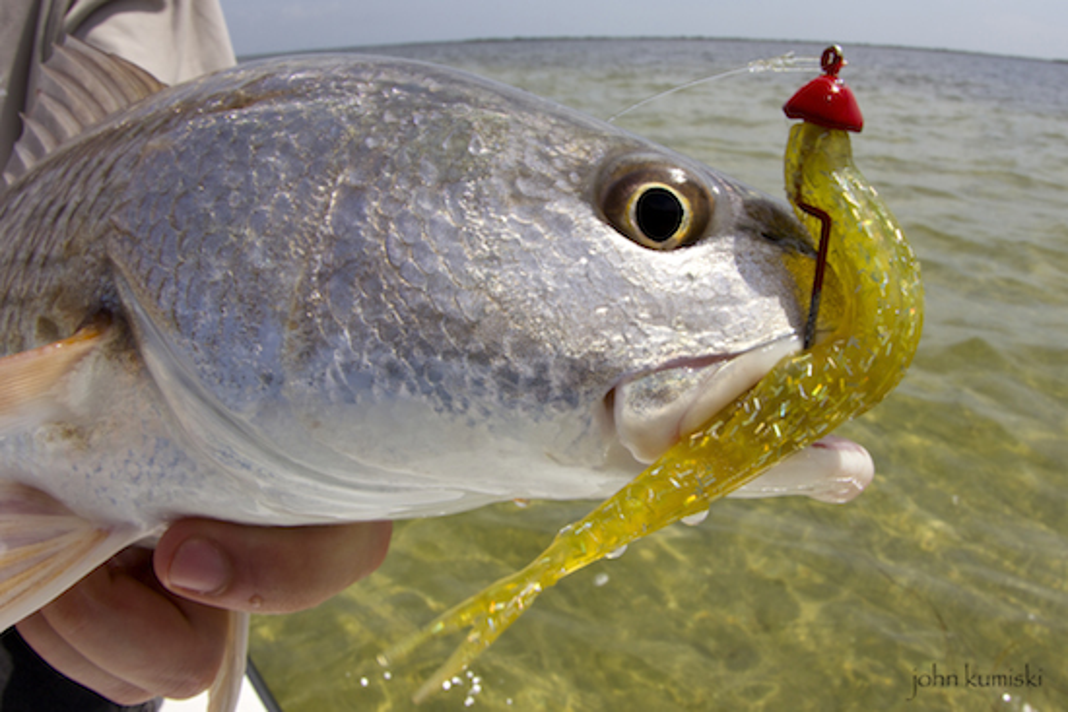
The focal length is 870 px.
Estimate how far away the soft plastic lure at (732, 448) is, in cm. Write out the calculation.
Edge pixels: (856, 98), (415, 704)
Real span ≈ 11.3 cm
Span in the image = √((856 - 415)² + (704 - 98)²) = 749 px
Distance from the camera = focal length × real span / span in the image = 870 × 11.3 / 749 = 13.1 cm
